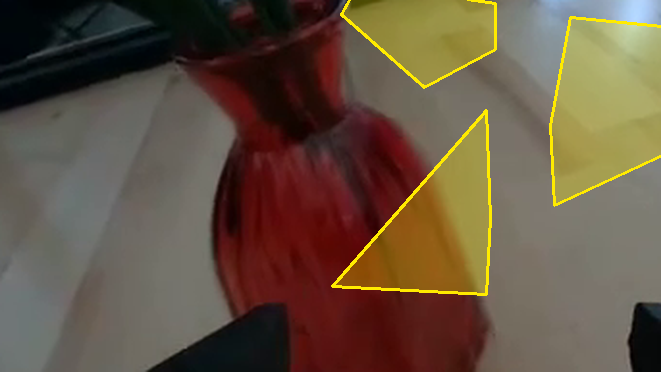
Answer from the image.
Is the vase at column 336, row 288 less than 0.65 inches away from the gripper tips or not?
No
